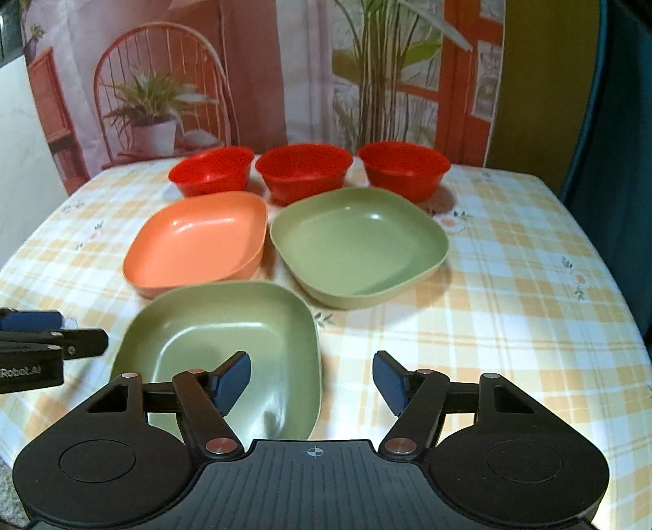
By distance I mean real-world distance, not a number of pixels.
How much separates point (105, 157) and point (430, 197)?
82.8cm

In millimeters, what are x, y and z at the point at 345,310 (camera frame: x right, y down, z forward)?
(24, 20, 243)

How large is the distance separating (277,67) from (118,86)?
0.403 metres

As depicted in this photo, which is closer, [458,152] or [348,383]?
[348,383]

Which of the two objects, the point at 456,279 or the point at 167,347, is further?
the point at 456,279

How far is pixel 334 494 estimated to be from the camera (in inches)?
1.74

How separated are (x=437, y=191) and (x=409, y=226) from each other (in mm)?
125

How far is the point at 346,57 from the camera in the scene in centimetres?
41.1

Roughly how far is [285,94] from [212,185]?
29.7 cm

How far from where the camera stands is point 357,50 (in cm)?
39.6

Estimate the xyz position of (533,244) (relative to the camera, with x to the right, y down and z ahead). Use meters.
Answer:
(0.259, -0.050, 0.294)

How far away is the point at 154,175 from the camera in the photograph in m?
0.474

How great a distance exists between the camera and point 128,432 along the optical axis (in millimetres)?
53

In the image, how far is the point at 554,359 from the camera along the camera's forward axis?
0.629ft

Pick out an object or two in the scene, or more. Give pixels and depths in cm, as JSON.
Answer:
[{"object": "table", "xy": [509, 285], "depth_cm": 25.3}]

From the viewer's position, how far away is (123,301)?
267 millimetres

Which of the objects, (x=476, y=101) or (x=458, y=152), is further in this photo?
(x=458, y=152)

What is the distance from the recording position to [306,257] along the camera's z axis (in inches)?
11.12
